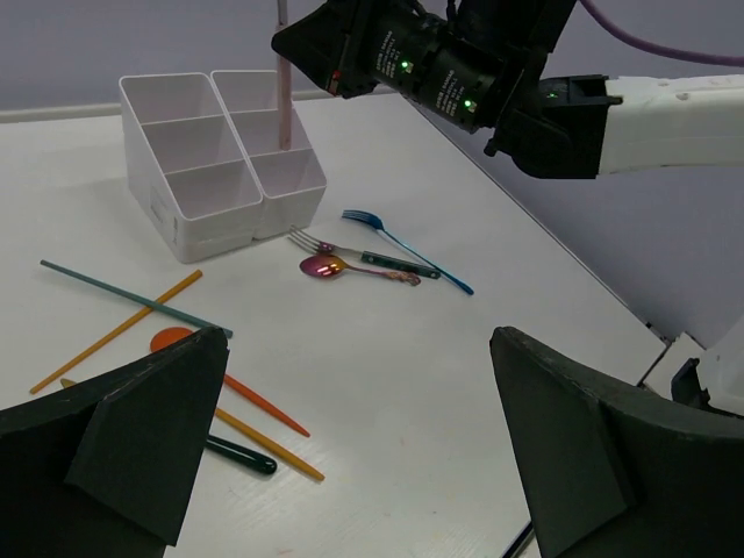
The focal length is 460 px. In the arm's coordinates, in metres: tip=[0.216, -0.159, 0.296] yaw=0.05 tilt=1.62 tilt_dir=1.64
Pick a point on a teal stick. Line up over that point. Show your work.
Teal stick: at (137, 299)
Going straight down, the gripper lands at: (241, 542)
Gap right in the image: about -0.139 m
Gap up in the image: about 0.199 m
Image right, in the arm's axes = (cos(yaw), sin(yaw)) = (cos(0.05), sin(0.05)) = (0.999, 0.050)
Image up, in the arm's axes = (-sin(yaw), cos(yaw)) = (-0.050, 0.999)
Move = gap right * image right + gap up * image up = -0.139 * (0.999, 0.050) + 0.199 * (-0.050, 0.999) = (-0.149, 0.192) m
New position = tip + move = (0.216, -0.159) + (-0.149, 0.192) = (0.067, 0.033) m
Distance to move = sqrt((-0.149)^2 + 0.192^2) = 0.243 m
Lined up before the move (within 0.02 m)? 0.243 >= 0.02, so no
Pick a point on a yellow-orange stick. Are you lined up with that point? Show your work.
Yellow-orange stick: at (198, 273)
Going straight down, the gripper lands at: (241, 542)
Gap right in the image: about -0.095 m
Gap up in the image: about 0.249 m
Image right, in the arm's axes = (cos(yaw), sin(yaw)) = (cos(0.05), sin(0.05)) = (0.999, 0.050)
Image up, in the arm's axes = (-sin(yaw), cos(yaw)) = (-0.050, 0.999)
Move = gap right * image right + gap up * image up = -0.095 * (0.999, 0.050) + 0.249 * (-0.050, 0.999) = (-0.107, 0.244) m
New position = tip + move = (0.216, -0.159) + (-0.107, 0.244) = (0.109, 0.085) m
Distance to move = sqrt((-0.107)^2 + 0.244^2) = 0.266 m
Lined up (within 0.02 m)? 0.266 >= 0.02, so no
